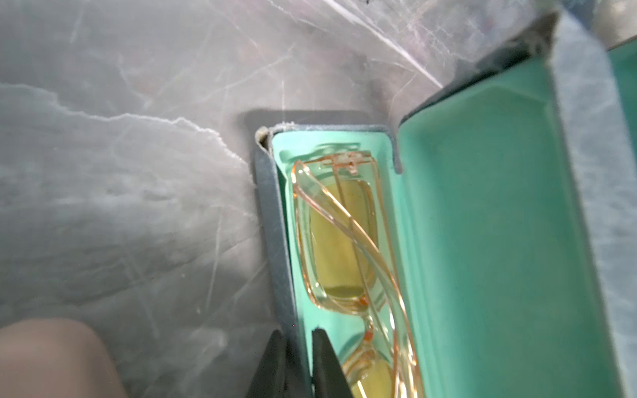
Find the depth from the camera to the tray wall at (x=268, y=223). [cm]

around 10.2 centimeters

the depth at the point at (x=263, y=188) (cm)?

around 10.3 centimeters

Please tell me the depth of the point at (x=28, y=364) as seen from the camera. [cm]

around 6.6 centimeters

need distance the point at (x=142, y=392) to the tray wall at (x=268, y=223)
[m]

around 0.065 meters

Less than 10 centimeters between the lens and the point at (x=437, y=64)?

no

